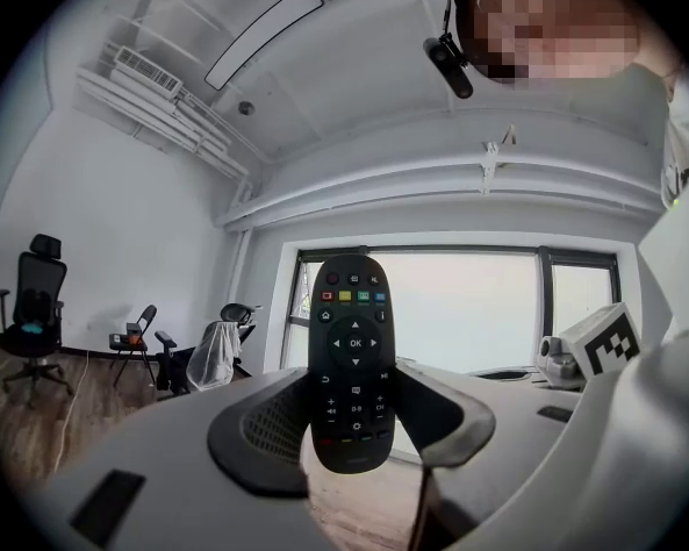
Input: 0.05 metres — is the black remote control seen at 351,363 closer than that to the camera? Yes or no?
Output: no
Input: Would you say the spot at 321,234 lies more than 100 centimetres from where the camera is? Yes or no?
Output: yes
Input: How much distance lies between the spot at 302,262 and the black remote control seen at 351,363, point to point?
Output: 219.5 centimetres
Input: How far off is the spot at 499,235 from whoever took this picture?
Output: 104.3 centimetres
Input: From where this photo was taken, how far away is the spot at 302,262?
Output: 220.5 centimetres
